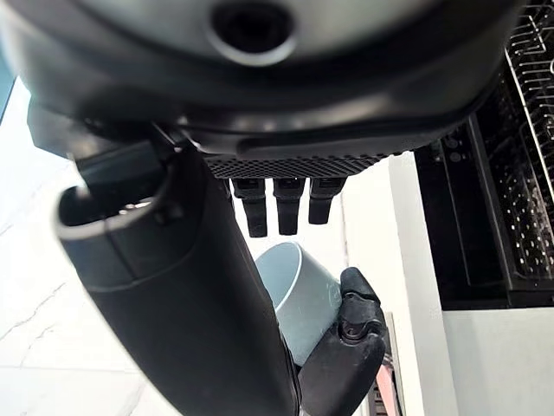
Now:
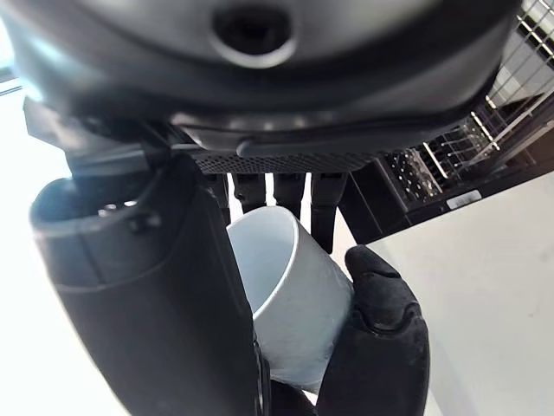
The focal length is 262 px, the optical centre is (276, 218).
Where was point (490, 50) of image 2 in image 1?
on the gripper
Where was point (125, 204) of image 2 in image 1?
moved
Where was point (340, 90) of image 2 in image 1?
on the gripper
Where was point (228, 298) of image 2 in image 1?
on the gripper
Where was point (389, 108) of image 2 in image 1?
on the gripper
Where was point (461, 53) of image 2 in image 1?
on the gripper
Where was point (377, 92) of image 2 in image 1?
on the gripper
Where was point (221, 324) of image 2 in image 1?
on the gripper
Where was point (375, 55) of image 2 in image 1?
on the gripper
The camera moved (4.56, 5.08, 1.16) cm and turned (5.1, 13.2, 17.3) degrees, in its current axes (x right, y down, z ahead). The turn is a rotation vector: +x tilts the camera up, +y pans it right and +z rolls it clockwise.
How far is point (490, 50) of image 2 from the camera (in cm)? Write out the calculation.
In image 1: it moves with the camera, so can't triangulate
Depth by eye ≈ 4.7 cm
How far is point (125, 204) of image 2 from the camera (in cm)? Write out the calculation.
In image 1: it moved, so can't triangulate
Depth by eye ≈ 5.0 cm
